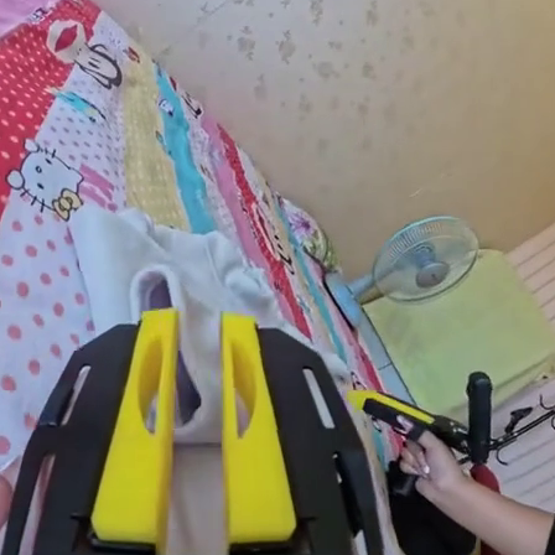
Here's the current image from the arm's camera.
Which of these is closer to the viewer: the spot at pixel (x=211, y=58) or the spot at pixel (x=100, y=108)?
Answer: The spot at pixel (x=100, y=108).
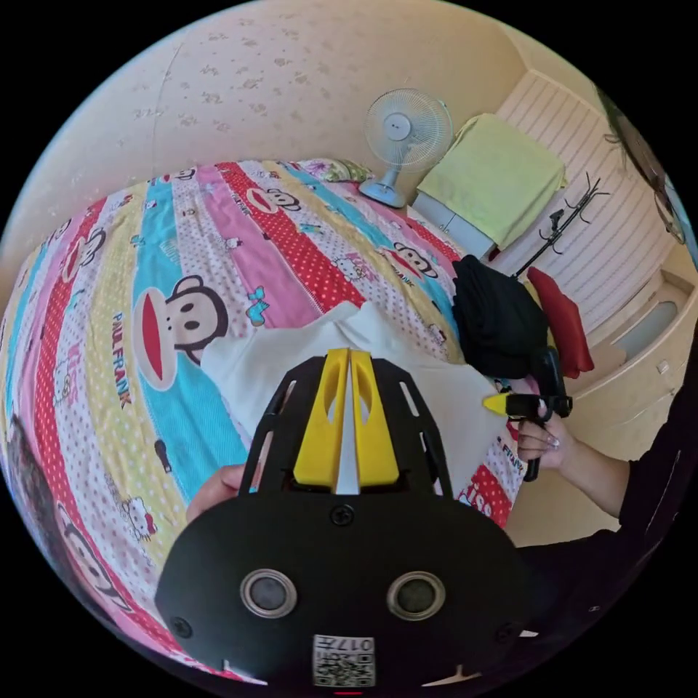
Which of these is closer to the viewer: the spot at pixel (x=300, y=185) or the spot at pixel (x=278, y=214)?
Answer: The spot at pixel (x=278, y=214).
